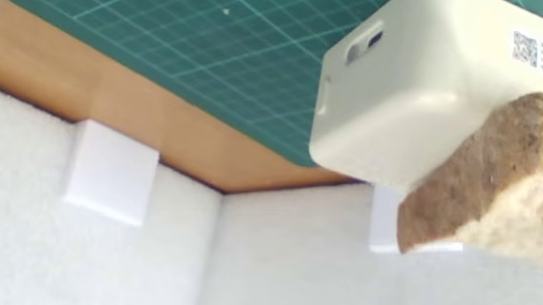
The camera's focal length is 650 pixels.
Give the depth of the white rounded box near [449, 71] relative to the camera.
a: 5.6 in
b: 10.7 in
b

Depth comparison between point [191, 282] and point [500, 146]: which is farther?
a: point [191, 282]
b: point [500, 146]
a

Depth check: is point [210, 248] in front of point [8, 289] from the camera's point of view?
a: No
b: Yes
a

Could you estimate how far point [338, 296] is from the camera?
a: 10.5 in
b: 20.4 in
b

